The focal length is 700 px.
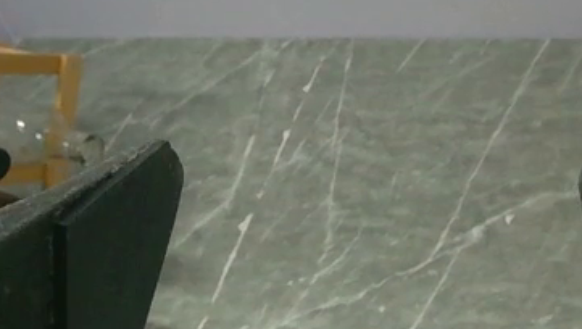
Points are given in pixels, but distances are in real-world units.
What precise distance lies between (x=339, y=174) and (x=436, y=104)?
0.437 ft

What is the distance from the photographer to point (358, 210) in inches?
27.39

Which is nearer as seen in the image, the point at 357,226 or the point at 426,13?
the point at 357,226

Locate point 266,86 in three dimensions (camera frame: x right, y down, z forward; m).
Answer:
(-0.027, -0.096, 0.861)

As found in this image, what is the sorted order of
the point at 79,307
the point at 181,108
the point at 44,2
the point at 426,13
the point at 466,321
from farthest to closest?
the point at 44,2 → the point at 181,108 → the point at 426,13 → the point at 466,321 → the point at 79,307

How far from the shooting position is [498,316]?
57.7 cm

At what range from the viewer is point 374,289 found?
0.633 metres

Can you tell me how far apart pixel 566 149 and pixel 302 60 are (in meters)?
0.352

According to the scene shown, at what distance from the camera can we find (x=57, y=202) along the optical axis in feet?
0.372

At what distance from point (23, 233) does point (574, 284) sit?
21.69 inches

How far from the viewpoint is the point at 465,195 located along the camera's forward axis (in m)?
0.664

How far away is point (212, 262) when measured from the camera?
0.713 meters

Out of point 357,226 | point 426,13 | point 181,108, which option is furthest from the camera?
point 181,108

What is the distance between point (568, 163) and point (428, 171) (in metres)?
0.138

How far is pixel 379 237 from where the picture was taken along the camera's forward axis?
667 mm

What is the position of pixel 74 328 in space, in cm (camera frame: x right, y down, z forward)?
(-3.1, 2.4, 11.4)

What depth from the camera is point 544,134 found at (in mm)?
681

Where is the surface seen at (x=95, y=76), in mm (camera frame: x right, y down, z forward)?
(-256, -120, 982)

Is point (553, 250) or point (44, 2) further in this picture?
point (44, 2)

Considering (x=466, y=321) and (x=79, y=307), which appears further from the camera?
(x=466, y=321)

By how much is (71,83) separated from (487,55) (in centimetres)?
44.4

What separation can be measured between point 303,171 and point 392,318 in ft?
0.661

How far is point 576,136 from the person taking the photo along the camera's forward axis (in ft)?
2.183
